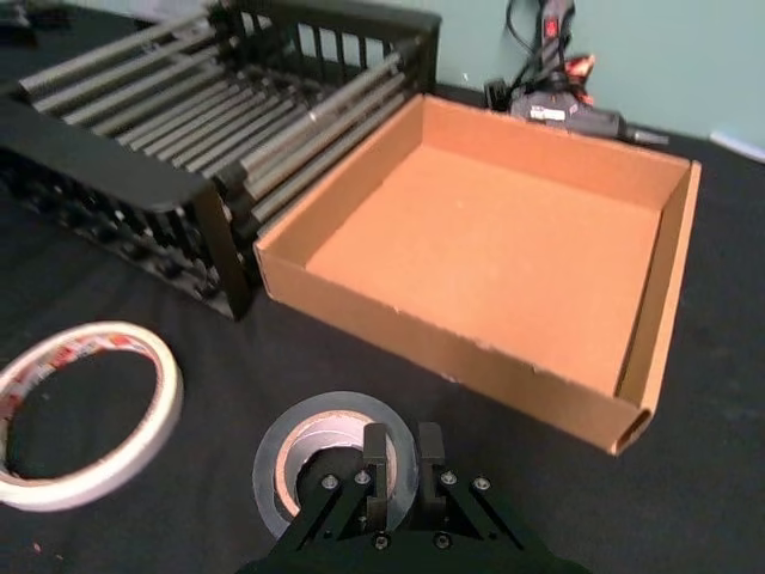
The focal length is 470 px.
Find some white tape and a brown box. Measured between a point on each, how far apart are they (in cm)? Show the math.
White tape: at (86, 484), depth ≈ 19.4 cm
Brown box: at (506, 251), depth ≈ 30.0 cm
Offset in the image plane ≈ 22.8 cm
Depth offset = 30.0 - 19.4 = 10.6 cm
Total distance = √(offset in the image plane² + depth offset²) = √(22.8² + 10.6²) = 25.1 cm
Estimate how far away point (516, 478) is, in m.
0.205
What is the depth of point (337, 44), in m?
0.384
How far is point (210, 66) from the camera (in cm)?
43.1
